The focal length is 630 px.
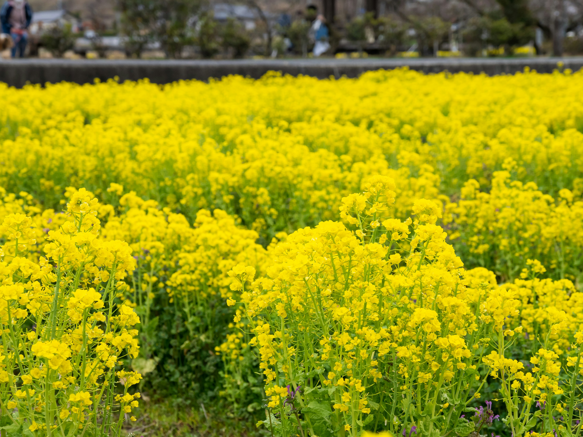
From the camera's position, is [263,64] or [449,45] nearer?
[263,64]

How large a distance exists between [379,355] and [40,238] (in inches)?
106

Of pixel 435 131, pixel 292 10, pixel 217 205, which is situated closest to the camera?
pixel 217 205

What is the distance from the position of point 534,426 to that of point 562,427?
0.20 meters

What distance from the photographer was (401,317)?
244 cm

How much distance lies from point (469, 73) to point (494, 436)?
12.1 m

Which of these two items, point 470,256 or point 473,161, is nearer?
point 470,256

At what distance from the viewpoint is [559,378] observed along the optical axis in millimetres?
2687

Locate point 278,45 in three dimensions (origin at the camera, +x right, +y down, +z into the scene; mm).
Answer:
(-431, -5806, 21074)

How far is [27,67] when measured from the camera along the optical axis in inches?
515

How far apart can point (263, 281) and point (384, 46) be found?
824 inches

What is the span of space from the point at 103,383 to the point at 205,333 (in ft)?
4.50

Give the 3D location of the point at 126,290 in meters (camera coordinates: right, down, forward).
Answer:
(-0.93, 0.41, 3.52)

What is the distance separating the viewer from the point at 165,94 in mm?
10594

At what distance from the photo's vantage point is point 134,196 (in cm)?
453

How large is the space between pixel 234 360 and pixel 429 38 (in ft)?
64.1

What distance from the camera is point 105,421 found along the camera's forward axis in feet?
7.83

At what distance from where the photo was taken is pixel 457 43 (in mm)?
29354

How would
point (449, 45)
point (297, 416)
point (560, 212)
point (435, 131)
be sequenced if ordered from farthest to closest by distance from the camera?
point (449, 45) → point (435, 131) → point (560, 212) → point (297, 416)

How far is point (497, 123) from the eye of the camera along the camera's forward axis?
300 inches

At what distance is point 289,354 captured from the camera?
2424mm

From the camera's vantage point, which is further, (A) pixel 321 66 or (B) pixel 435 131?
(A) pixel 321 66

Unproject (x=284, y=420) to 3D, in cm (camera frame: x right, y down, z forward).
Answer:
(-3, 79, 245)
